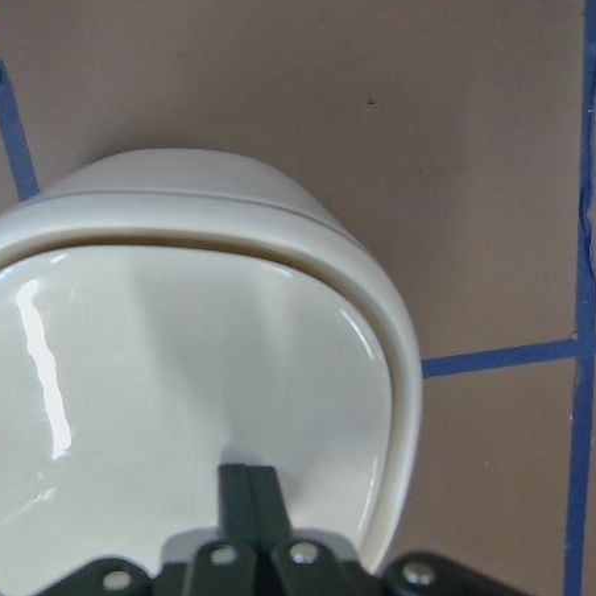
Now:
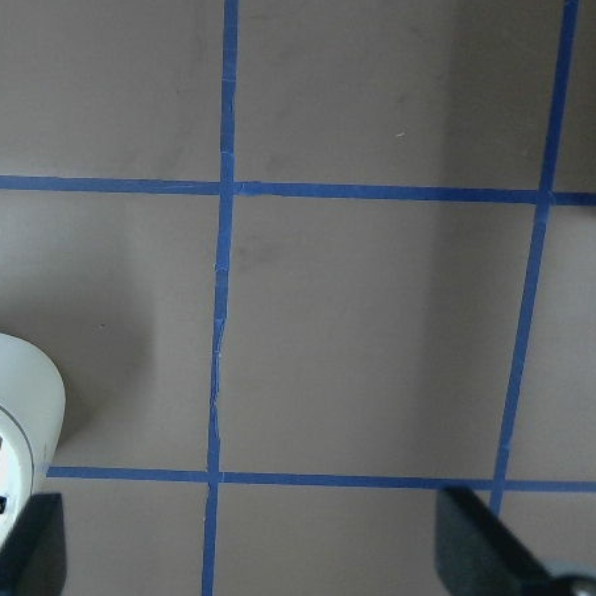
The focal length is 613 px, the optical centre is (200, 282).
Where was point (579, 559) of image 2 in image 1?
out of view
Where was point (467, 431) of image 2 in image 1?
out of view
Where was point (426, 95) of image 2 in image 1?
out of view
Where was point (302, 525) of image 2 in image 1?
out of view
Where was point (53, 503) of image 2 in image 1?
on the gripper
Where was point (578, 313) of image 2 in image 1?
out of view
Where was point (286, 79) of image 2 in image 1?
out of view
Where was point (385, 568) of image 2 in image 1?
out of view
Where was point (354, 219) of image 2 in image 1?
out of view
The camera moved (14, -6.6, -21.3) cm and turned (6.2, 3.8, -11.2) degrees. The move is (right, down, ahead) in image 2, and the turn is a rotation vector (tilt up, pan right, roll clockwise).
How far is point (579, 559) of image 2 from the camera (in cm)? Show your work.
Match in image 1: out of view, so can't triangulate
Depth: about 52.1 cm
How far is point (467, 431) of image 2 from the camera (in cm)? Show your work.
Match in image 1: out of view, so can't triangulate
Depth: about 49.4 cm
